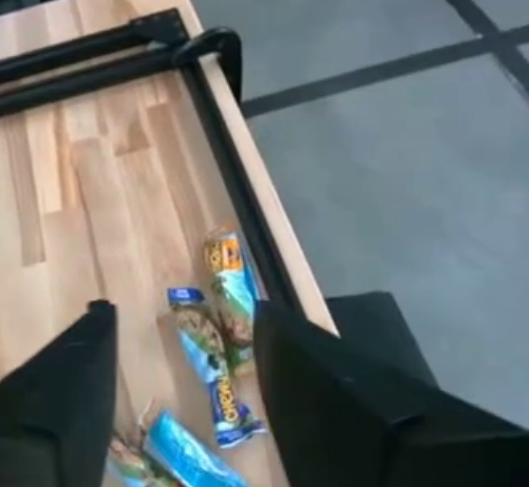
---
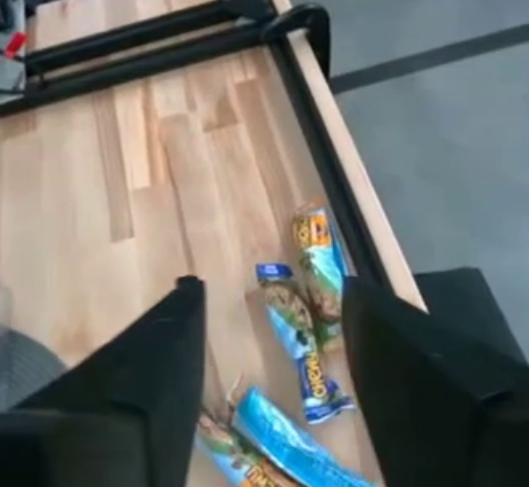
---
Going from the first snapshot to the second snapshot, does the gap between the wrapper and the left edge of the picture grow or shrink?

Grow

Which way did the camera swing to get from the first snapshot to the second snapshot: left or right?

Left

